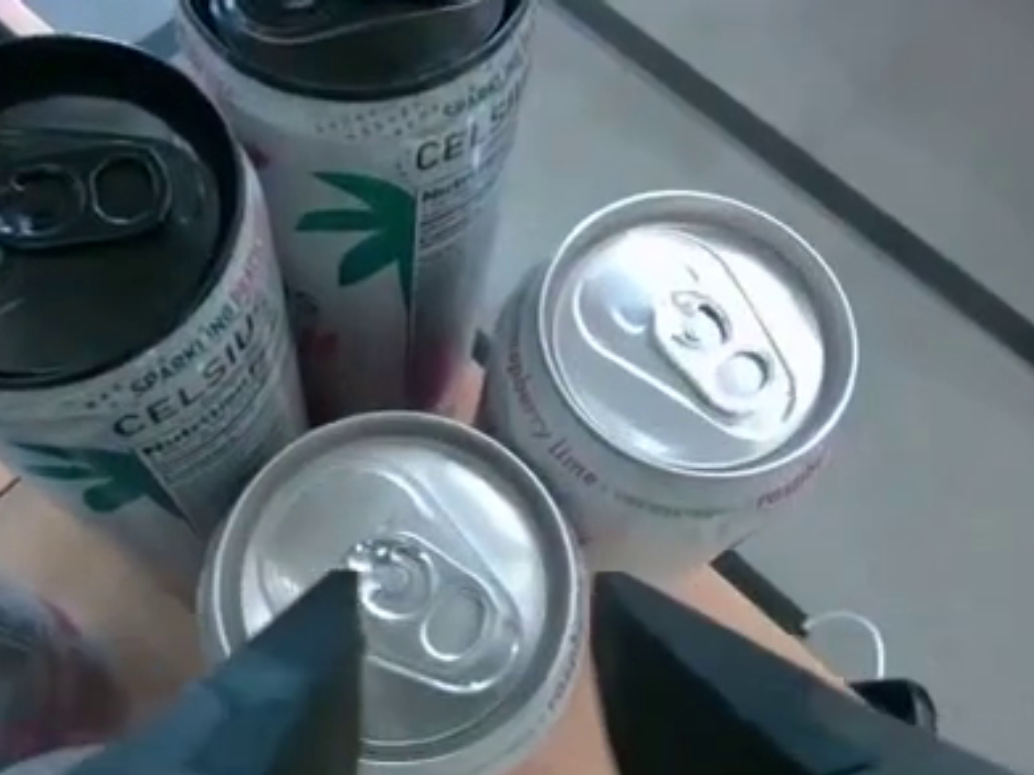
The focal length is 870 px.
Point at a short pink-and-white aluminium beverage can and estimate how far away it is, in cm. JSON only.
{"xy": [403, 630], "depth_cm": 13.1}
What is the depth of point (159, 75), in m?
0.123
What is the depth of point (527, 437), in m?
0.151
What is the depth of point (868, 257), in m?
1.483
